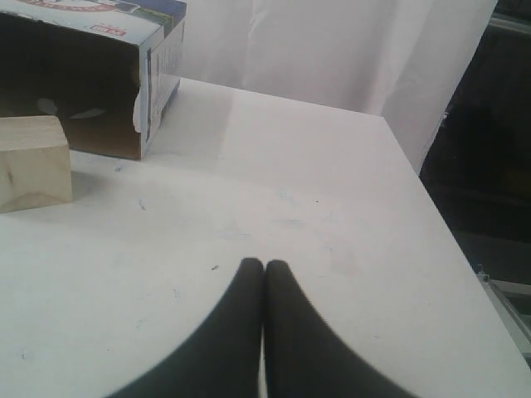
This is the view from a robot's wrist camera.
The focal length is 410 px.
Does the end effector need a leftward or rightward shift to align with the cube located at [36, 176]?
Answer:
left
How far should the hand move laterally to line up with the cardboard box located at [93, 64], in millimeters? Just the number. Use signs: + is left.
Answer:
164
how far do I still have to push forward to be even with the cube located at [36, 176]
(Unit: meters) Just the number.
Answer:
0.230
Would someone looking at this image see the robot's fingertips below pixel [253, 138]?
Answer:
yes
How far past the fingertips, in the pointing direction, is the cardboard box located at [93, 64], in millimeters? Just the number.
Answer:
319
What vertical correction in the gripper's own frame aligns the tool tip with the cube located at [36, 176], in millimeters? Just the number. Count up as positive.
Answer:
-46
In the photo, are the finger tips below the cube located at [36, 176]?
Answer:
yes
